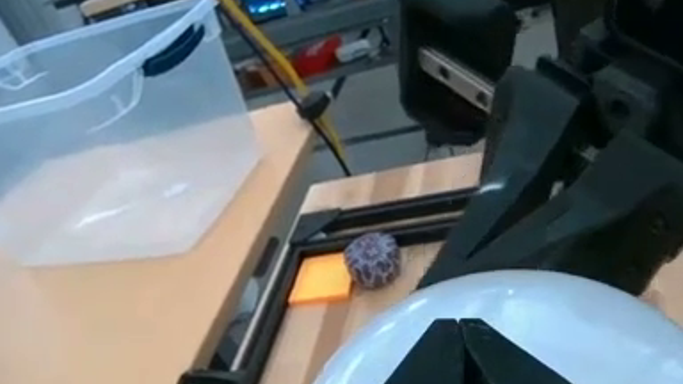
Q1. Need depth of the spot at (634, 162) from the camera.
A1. The camera is separated from the spot at (634, 162) by 15.6 cm.

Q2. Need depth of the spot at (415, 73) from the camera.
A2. The camera is separated from the spot at (415, 73) by 23.6 cm.

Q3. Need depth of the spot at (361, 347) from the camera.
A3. The camera is separated from the spot at (361, 347) by 12.6 cm.

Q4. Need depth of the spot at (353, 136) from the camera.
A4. The camera is separated from the spot at (353, 136) by 275.7 cm.

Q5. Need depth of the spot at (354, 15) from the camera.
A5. The camera is separated from the spot at (354, 15) by 229.5 cm.

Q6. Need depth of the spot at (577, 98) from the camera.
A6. The camera is separated from the spot at (577, 98) by 16.9 cm.

